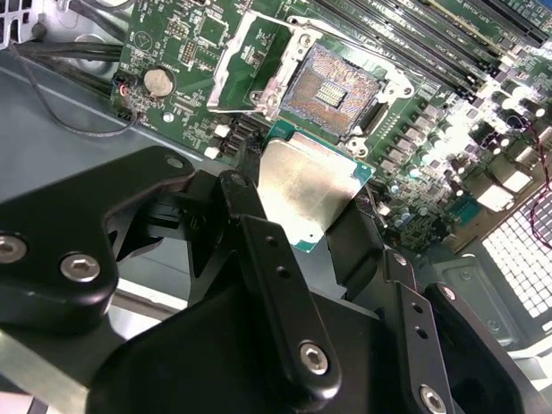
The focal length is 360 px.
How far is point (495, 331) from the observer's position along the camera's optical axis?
22.7cm

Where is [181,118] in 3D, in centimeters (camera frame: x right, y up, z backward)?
(-7.3, 6.8, -27.1)

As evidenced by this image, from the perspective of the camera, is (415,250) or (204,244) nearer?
(204,244)

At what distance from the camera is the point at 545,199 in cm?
25.1

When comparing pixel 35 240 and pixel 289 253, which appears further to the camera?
pixel 289 253

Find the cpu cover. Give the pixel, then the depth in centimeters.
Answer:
[238,64], 24.7 centimeters

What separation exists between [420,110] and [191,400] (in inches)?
10.20

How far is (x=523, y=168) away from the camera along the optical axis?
0.264 meters

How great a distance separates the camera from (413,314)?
0.298 feet

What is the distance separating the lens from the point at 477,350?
0.315ft

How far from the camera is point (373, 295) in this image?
10.9 centimetres

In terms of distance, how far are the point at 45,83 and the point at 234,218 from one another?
241 millimetres

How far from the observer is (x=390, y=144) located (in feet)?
0.910

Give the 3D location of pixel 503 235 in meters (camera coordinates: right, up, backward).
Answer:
(0.175, -0.022, -0.270)

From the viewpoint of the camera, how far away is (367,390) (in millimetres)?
72

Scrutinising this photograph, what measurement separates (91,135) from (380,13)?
0.673 feet

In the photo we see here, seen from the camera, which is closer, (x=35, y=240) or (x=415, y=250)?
(x=35, y=240)

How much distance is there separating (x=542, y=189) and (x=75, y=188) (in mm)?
298
